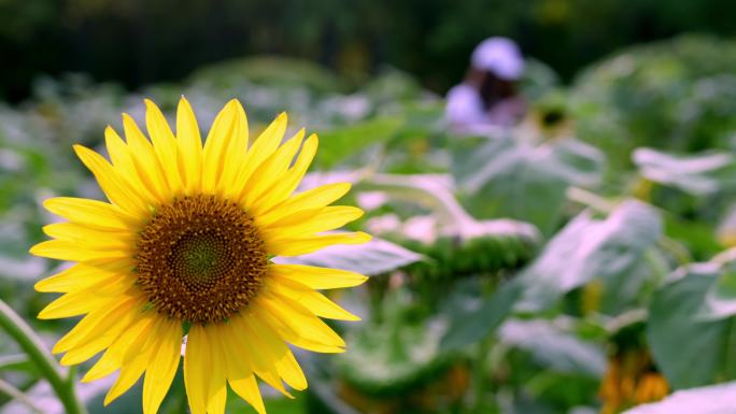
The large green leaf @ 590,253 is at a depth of 1.82 m.
